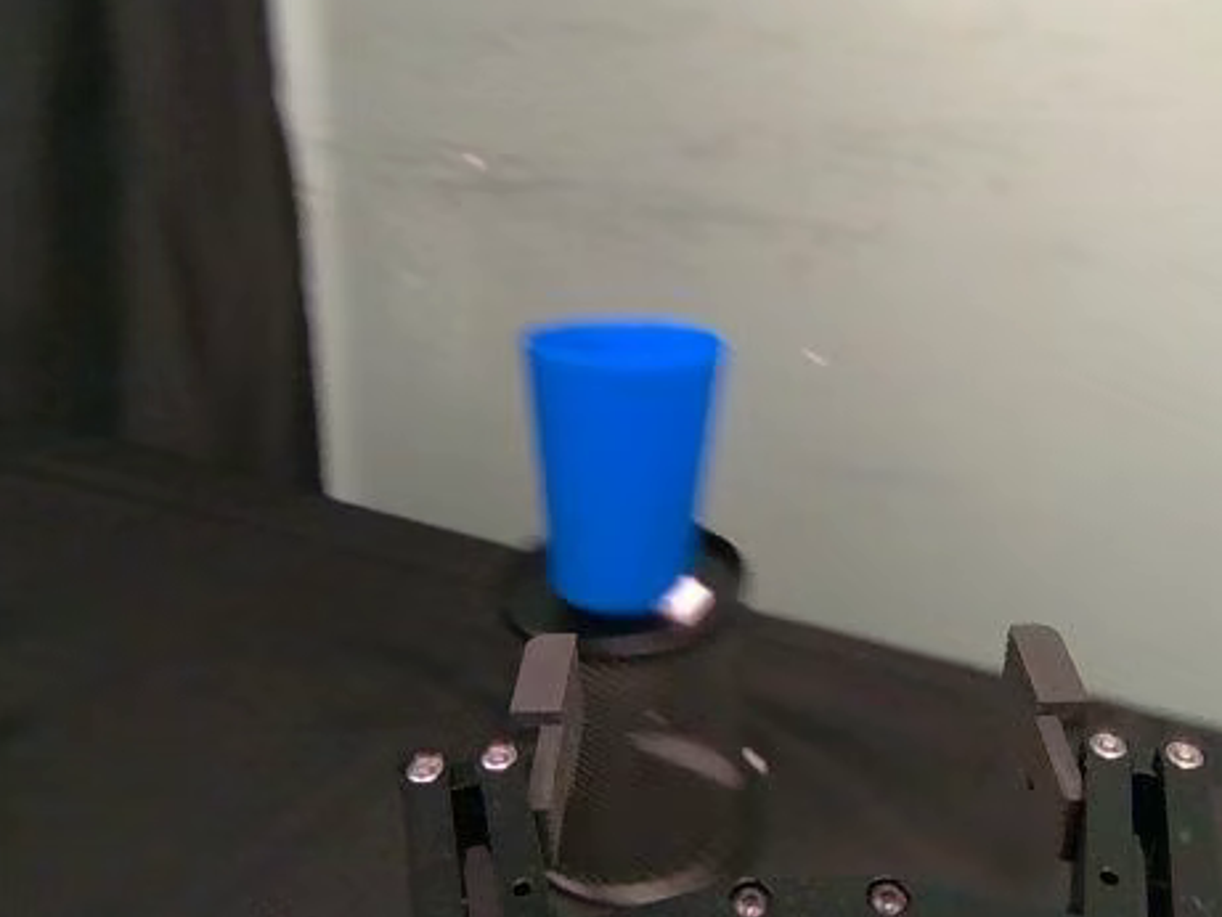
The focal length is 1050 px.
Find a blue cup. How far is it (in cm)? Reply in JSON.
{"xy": [624, 457], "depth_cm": 29.3}
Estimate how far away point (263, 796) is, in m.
0.39
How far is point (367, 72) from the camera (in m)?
0.95
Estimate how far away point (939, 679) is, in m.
0.46
